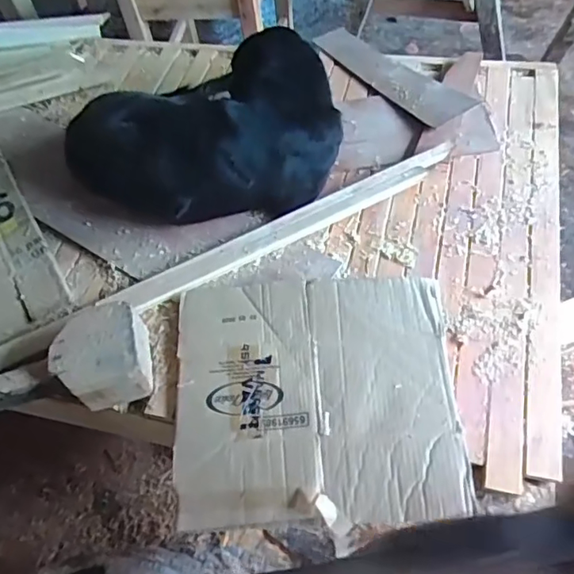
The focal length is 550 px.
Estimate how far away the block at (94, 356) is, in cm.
80.3
